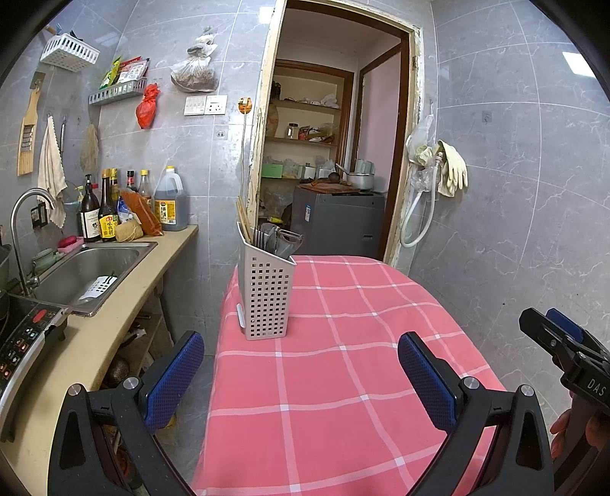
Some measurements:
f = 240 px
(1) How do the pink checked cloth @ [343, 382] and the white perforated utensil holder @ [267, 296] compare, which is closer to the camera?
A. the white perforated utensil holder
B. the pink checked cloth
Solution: B
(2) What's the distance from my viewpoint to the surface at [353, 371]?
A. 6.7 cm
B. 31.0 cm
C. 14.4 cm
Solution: B
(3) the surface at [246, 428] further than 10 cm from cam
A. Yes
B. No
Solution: A
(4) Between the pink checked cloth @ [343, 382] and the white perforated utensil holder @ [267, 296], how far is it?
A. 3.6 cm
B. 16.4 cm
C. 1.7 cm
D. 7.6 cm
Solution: B
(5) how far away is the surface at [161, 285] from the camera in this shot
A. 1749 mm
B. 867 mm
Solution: B
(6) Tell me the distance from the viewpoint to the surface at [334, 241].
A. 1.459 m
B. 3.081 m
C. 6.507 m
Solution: A
